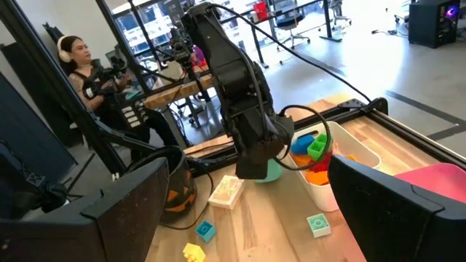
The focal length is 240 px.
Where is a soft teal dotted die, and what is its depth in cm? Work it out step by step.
Pixel: (319, 225)
Edges: (311, 228), (328, 222)
Span in pixels = sqrt((328 - 311)**2 + (228 - 222)**2) = 18 px
True span ~ 3.2 cm
Depth = focal length * true span / span in pixels = 240 * 3.2 / 18 = 42.7 cm
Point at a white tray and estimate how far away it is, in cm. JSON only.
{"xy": [352, 148], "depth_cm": 52.5}
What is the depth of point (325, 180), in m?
0.490
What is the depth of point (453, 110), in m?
1.881
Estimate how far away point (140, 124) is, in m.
1.807
